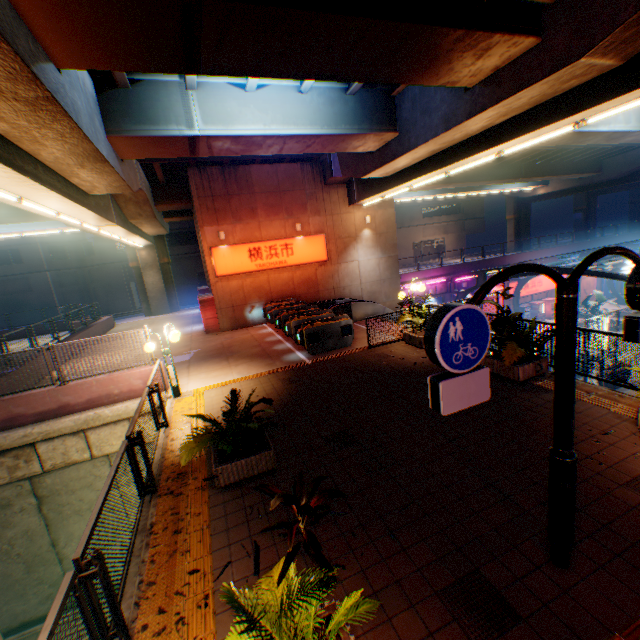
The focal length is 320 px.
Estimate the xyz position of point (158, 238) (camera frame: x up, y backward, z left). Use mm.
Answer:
(7263, -28516, 14391)

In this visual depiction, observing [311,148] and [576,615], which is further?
[311,148]

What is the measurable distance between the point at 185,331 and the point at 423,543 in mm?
18743

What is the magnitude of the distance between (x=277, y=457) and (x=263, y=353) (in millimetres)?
7182

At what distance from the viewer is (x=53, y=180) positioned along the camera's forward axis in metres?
8.45

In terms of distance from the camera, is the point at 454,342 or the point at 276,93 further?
the point at 276,93

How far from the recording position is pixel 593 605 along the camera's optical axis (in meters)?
3.17

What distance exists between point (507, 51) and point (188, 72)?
23.5 ft

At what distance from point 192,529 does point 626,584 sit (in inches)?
208

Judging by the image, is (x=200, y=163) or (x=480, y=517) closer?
(x=480, y=517)

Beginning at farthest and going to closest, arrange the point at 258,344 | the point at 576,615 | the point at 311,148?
the point at 258,344, the point at 311,148, the point at 576,615

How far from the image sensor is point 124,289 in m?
37.7

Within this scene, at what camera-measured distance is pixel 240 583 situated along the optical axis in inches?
152

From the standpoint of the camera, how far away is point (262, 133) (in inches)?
410

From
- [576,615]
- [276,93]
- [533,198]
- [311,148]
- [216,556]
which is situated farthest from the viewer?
[533,198]

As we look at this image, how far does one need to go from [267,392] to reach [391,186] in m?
11.7

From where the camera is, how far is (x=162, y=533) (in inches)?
187

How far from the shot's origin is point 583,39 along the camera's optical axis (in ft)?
20.8

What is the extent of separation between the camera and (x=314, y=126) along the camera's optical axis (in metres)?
11.0

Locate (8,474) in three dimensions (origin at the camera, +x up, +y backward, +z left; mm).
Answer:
(-4315, -8938, 8700)

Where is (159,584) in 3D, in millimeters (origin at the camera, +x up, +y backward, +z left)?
(-3290, -3980, 1996)

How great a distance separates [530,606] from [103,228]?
19.0m

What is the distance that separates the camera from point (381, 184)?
16.2 metres
